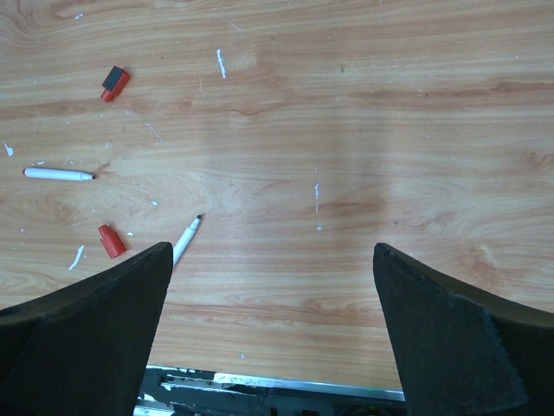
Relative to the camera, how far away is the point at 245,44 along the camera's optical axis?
0.296 meters

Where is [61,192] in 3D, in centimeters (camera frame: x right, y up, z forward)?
(-22.3, 1.4, 34.9)

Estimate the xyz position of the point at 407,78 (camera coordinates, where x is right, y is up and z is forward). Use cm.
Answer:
(10.8, 10.4, 27.2)

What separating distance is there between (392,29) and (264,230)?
20.0cm

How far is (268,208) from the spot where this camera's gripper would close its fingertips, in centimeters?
15.8

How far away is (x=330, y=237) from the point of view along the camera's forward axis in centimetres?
29.7

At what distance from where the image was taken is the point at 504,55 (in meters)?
0.256

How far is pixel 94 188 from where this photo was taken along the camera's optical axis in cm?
34.1

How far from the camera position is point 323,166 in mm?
292

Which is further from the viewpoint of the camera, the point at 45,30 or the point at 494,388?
the point at 45,30

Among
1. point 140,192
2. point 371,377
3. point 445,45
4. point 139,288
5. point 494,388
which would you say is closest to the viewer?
point 494,388

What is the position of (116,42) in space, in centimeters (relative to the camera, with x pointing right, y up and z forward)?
(-15.2, 15.7, 32.1)

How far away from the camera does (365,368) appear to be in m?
0.302

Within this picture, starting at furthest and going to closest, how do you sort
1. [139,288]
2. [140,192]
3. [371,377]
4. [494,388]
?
[140,192], [371,377], [139,288], [494,388]

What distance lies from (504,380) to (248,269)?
0.260m

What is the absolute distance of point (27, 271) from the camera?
36.9 centimetres

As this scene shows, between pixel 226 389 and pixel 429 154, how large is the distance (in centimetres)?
29.1

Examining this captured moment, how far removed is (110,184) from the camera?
1.104 feet

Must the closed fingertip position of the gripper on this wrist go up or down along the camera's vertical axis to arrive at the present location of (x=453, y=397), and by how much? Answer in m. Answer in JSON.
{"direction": "down", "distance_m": 0.029}

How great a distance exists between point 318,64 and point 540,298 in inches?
10.33

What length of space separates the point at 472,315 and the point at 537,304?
0.851ft

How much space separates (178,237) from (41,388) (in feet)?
0.863

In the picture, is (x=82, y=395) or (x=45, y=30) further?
(x=45, y=30)

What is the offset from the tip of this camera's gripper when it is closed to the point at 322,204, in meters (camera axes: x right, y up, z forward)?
(0.048, 0.020, 0.146)

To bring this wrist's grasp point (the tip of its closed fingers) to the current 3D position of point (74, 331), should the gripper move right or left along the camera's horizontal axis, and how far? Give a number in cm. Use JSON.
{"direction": "left", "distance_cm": 4.0}

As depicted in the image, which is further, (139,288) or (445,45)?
(445,45)

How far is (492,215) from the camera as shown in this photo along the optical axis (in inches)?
10.57
